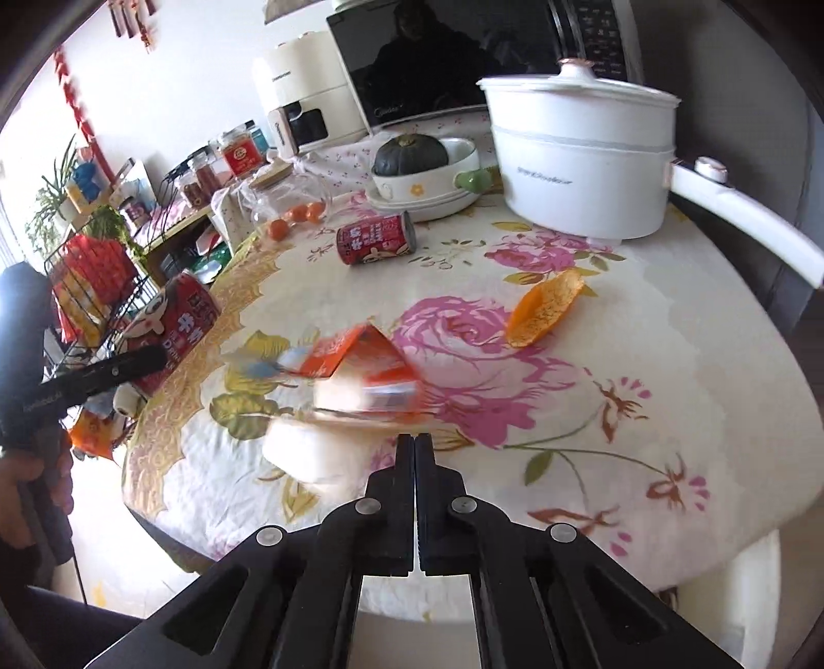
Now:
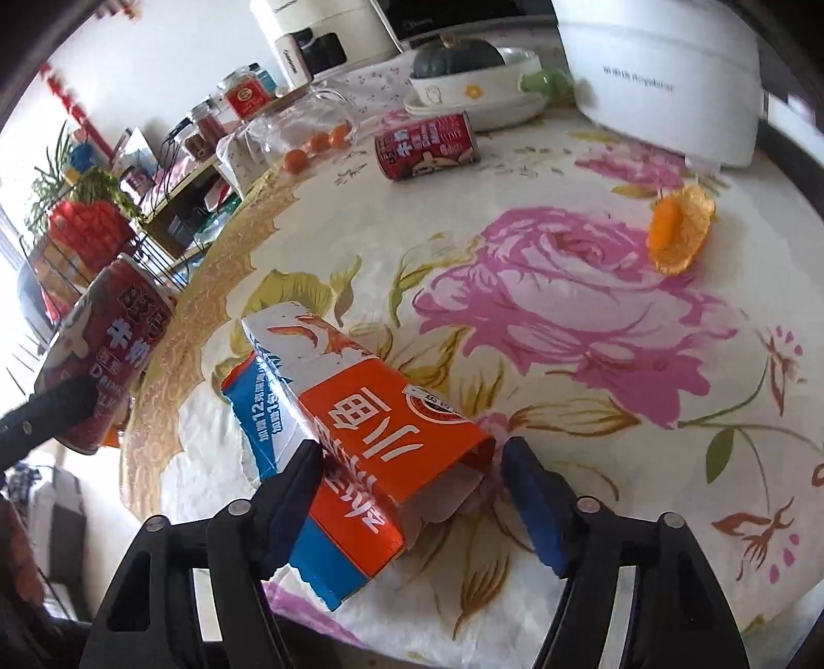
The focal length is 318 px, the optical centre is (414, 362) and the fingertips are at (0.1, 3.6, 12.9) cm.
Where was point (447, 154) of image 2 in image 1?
[388, 249]
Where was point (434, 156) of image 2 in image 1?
[378, 250]
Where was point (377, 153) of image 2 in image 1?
[337, 244]
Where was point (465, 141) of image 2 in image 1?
[402, 239]
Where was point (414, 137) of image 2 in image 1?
[364, 235]
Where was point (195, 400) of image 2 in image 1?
[195, 422]
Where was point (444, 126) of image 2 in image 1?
[386, 226]
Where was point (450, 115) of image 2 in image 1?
[393, 215]
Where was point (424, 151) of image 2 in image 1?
[371, 246]
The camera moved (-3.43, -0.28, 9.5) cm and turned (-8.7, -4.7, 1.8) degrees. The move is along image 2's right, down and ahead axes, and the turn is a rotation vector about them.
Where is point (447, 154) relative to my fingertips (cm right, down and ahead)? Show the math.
Same point in image 1: (388, 249)
Lens distortion: too large to triangulate
Depth ≈ 22.2 cm
Right of the camera ≈ 2.8 cm
Down from the camera ≈ -17.2 cm
From the fingertips = (right, down, depth) − fingertips = (2.8, -17.2, 22.2) − (0.1, 3.6, 12.9) = (2.7, -20.8, 9.3) cm
Would the fingertips close on that exact spot? no
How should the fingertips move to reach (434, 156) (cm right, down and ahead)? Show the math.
Same point in image 1: (378, 250)
Lens distortion: too large to triangulate
Depth ≈ 22.4 cm
Right of the camera ≈ 1.7 cm
Down from the camera ≈ -17.2 cm
From the fingertips = (right, down, depth) − fingertips = (1.7, -17.2, 22.4) − (0.1, 3.6, 12.9) = (1.6, -20.8, 9.5) cm
Would the fingertips close on that exact spot? no
